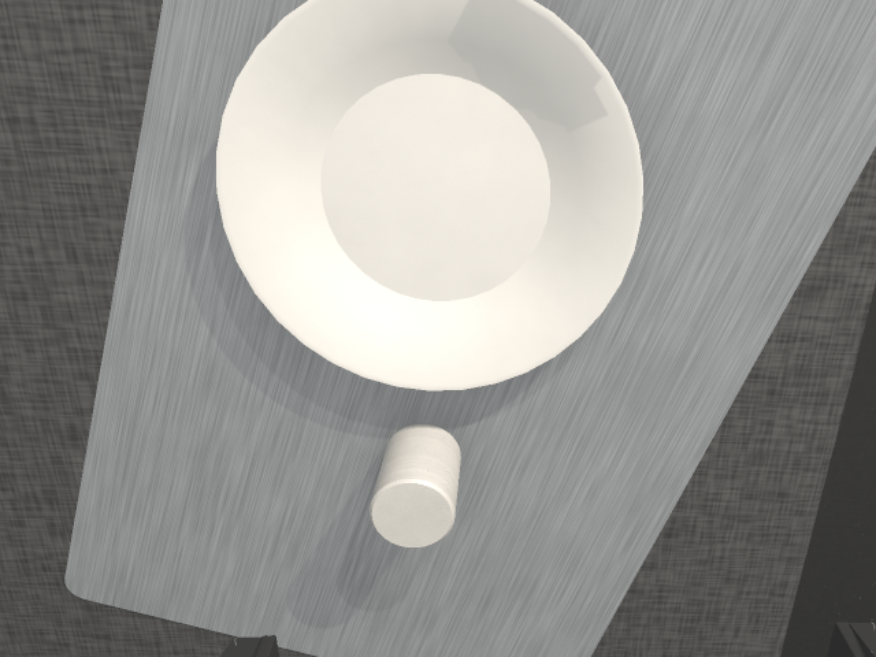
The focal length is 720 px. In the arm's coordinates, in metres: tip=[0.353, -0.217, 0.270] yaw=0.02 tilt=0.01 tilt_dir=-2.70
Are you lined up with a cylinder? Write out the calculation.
Cylinder: pixel (416, 487)
Spot straight below the gripper: (523, 226)
Error right in the image: about -0.053 m
Error up in the image: about -0.120 m
Image right, in the arm's axes = (cos(yaw), sin(yaw)) = (cos(0.02), sin(0.02)) = (1.000, 0.020)
Image up, in the arm's axes = (-sin(yaw), cos(yaw)) = (-0.020, 1.000)
Move = error right * image right + error up * image up = -0.053 * (1.000, 0.020) + (-0.120) * (-0.020, 1.000) = (-0.051, -0.121) m
New position = tip + move = (0.353, -0.217) + (-0.051, -0.121) = (0.302, -0.338) m
Length of the move = sqrt((-0.051)^2 + (-0.121)^2) = 0.131 m
Lined up (within 0.02 m)? 0.131 >= 0.02, so no
